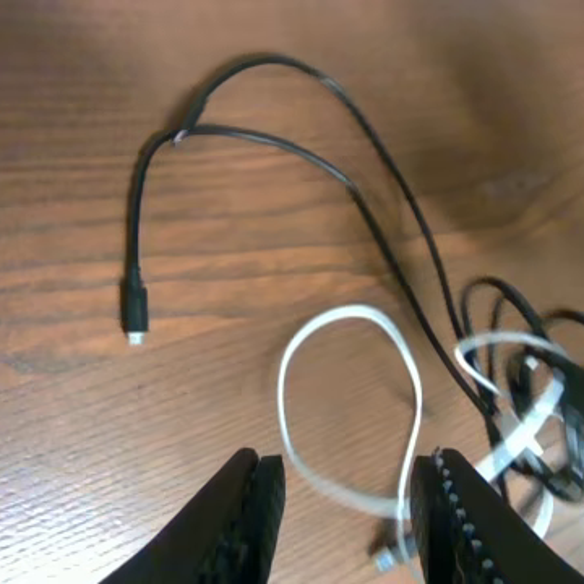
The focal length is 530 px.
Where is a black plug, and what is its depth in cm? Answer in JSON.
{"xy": [135, 292], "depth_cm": 24.4}
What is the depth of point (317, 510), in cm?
29.4
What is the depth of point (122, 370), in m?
0.243
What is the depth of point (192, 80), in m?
0.272
